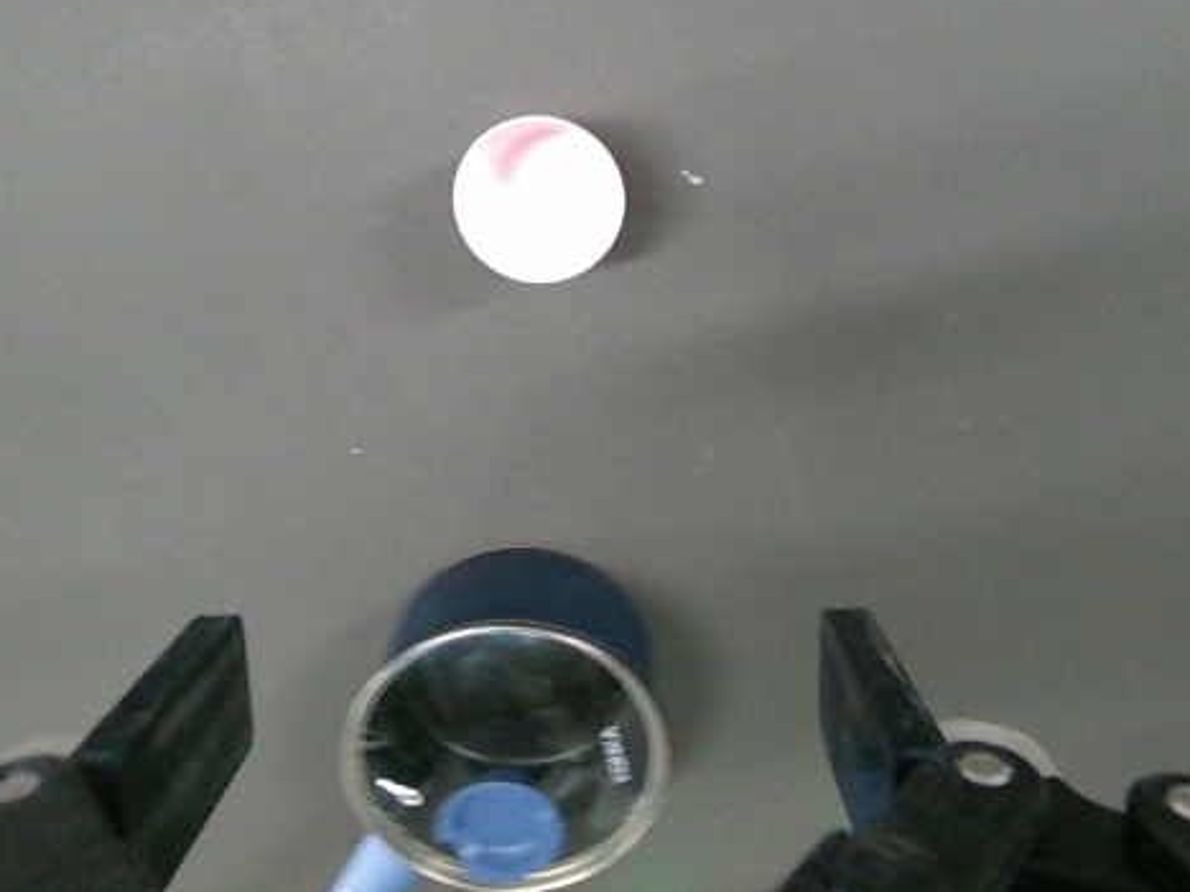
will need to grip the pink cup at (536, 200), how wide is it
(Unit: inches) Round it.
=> 3 in
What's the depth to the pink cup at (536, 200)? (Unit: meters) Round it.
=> 0.45 m
